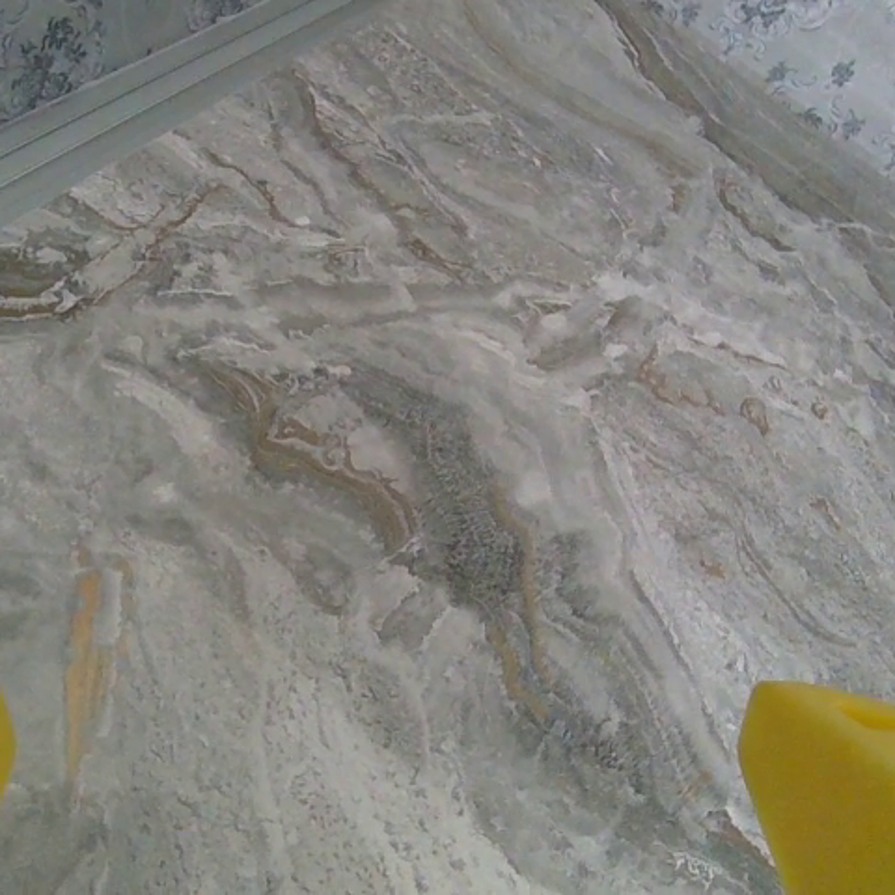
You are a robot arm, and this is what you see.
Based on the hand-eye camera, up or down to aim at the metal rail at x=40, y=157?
up
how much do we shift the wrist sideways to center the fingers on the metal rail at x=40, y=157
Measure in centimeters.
left: 11.3 cm
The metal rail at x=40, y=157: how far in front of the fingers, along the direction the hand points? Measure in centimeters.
19.4 cm
